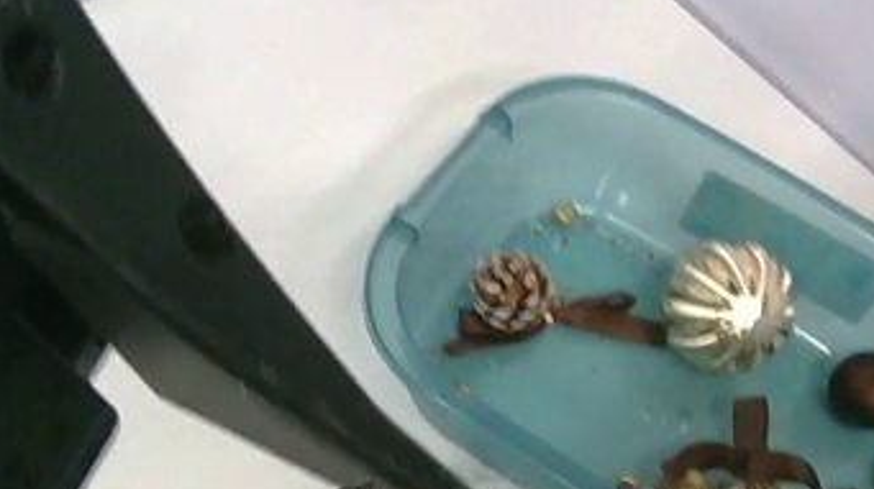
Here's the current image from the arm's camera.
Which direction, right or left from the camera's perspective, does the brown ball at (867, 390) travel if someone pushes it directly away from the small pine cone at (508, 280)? Right.
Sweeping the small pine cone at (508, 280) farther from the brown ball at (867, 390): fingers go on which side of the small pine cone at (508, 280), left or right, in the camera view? Right.
